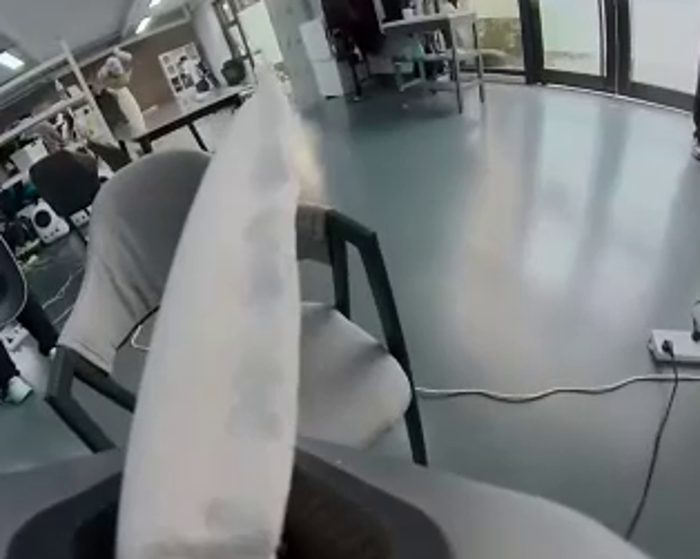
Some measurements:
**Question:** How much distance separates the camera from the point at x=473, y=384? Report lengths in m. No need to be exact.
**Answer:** I'd estimate 0.9 meters.

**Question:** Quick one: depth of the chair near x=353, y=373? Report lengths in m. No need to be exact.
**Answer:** The camera is 0.5 meters from the chair near x=353, y=373.

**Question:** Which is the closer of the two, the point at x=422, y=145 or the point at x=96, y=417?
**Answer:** The nearer one is the point at x=96, y=417.

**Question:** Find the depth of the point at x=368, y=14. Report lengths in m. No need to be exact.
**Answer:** 3.0 meters or so.

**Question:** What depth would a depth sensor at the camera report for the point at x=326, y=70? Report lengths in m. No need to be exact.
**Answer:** Looks like 3.8 meters.

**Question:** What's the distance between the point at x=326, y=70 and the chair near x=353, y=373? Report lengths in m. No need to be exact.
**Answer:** Just about 4.2 meters.

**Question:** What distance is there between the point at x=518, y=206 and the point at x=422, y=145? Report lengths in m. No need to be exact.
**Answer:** ~0.9 meters

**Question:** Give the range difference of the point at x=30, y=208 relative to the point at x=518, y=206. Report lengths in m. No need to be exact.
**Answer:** About 0.6 meters further away.

